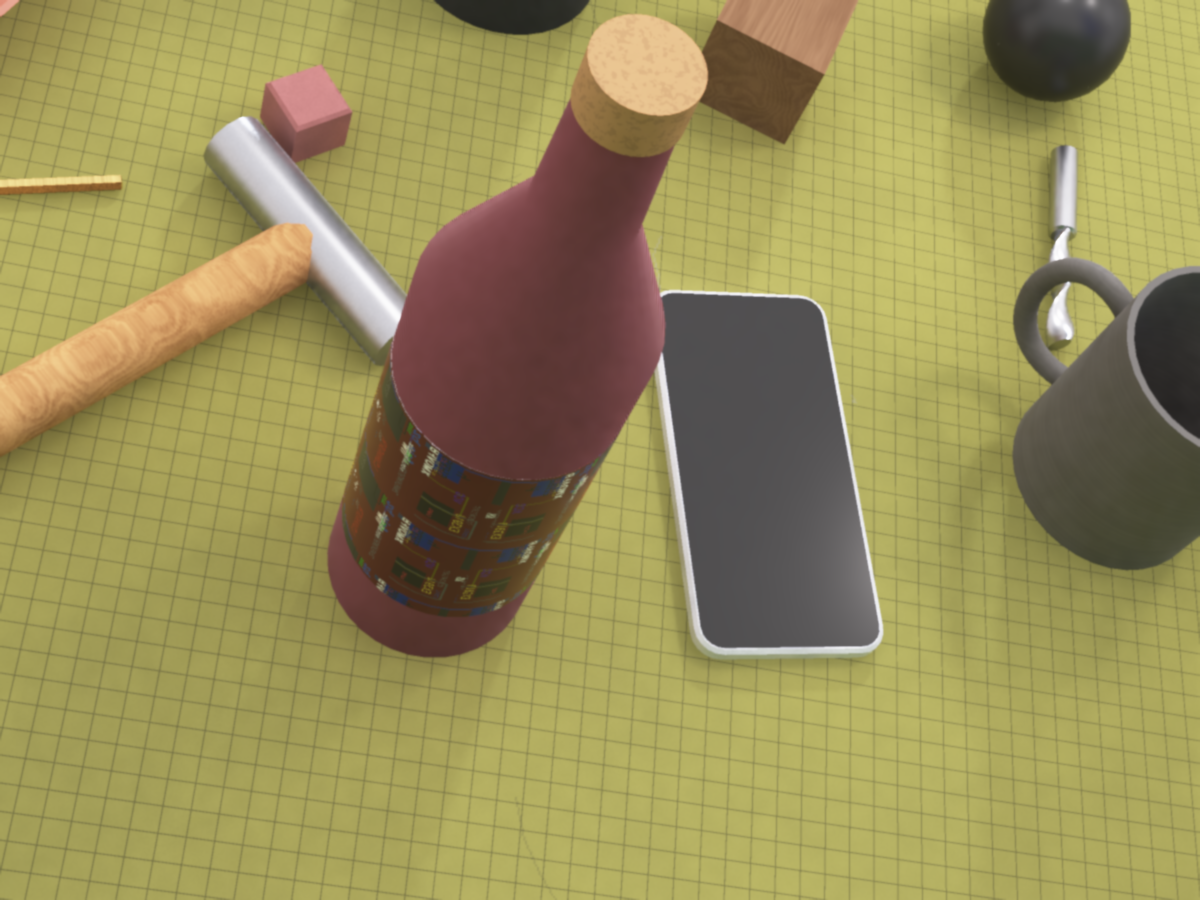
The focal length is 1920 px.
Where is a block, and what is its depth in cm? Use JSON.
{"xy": [771, 59], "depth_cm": 81.6}
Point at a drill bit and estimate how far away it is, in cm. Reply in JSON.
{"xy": [1061, 236], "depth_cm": 85.6}
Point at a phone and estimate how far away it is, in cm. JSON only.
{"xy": [763, 480], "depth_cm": 76.3}
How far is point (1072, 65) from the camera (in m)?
0.859
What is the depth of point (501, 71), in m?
0.833
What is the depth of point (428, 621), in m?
0.672
